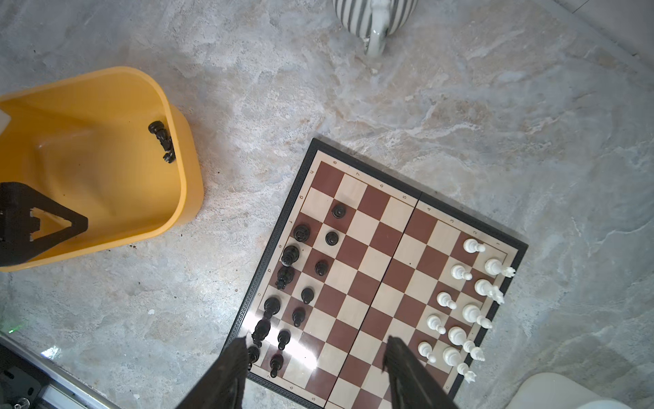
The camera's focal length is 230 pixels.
from the fingertips to the black pawn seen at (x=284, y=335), what's the x, y, z offset in centimetres? axes are x right, y down, z forward.
[-3.6, 8.2, 18.9]
